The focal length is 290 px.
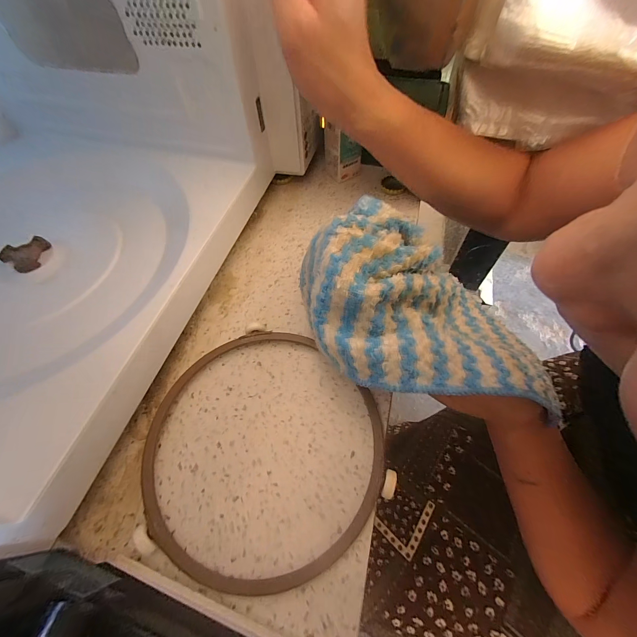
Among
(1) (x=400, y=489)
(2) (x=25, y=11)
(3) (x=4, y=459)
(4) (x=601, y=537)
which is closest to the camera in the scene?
(3) (x=4, y=459)

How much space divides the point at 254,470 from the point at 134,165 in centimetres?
31.2

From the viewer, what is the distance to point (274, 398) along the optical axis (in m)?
0.218

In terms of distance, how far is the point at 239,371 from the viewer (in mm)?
231

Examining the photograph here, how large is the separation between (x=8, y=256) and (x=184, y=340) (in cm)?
15.6

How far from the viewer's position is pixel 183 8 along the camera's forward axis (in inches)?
7.81

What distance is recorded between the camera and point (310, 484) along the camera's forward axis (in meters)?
0.187

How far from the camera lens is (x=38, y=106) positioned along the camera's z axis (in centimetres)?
29.0

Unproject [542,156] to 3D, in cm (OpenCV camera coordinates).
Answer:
(22.0, -15.9, 28.8)

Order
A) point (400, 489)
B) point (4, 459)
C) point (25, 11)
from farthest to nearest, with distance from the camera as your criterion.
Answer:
point (400, 489) > point (25, 11) > point (4, 459)

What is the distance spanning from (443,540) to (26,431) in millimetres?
427

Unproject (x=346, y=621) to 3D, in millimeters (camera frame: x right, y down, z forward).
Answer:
(15, 157, 152)

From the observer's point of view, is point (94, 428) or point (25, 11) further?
point (25, 11)

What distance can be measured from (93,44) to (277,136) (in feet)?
0.503

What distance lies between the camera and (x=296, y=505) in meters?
0.181

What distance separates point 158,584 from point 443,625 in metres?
0.340

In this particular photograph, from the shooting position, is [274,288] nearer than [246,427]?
No

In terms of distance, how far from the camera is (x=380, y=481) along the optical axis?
181 mm

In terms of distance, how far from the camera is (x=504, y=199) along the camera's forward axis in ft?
0.996

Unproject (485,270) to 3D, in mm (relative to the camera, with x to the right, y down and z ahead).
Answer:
(338, -97, 593)

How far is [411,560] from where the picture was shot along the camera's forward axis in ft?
1.158

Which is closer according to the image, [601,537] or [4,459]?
[4,459]

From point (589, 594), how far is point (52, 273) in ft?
1.620
